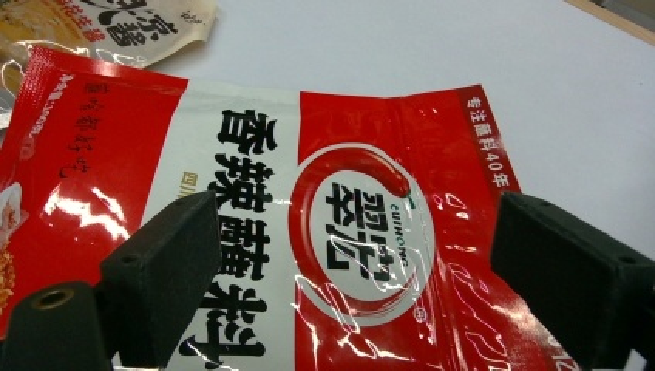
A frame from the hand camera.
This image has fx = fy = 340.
measured distance the surface at (431, 201) to the small spouted sauce pouch at (132, 31) - 17.7 cm
the surface at (121, 306) camera depth - 6.0 cm
the small spouted sauce pouch at (132, 31) depth from viewpoint - 17.7 cm
the surface at (386, 268) distance from the surface at (179, 268) - 8.6 cm
the surface at (127, 124) depth from viewpoint - 13.9 cm
